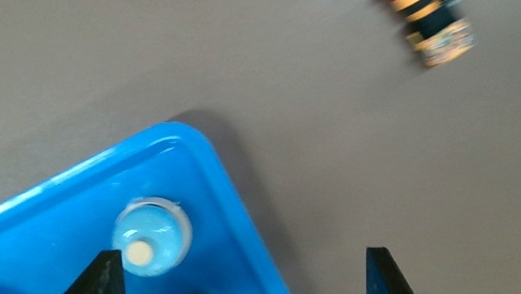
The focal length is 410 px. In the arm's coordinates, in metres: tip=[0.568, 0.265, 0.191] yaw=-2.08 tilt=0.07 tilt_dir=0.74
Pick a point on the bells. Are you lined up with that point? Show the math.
Bells: at (152, 236)
Going straight down, the gripper lands at: (271, 153)
Error right in the picture: about -0.094 m
Error up in the picture: about -0.059 m
Picture right, in the arm's axes = (cos(yaw), sin(yaw)) = (cos(-2.08), sin(-2.08)) = (-0.487, -0.873)
Picture up, in the arm's axes = (-sin(yaw), cos(yaw)) = (0.873, -0.487)
Move = error right * picture right + error up * picture up = -0.094 * (-0.487, -0.873) + (-0.059) * (0.873, -0.487) = (-0.006, 0.111) m
Goal = tip + move = (0.568, 0.265) + (-0.006, 0.111) = (0.562, 0.376) m
Distance to move = sqrt((-0.006)^2 + 0.111^2) = 0.111 m
Lined up (within 0.02 m)? 0.111 >= 0.02, so no
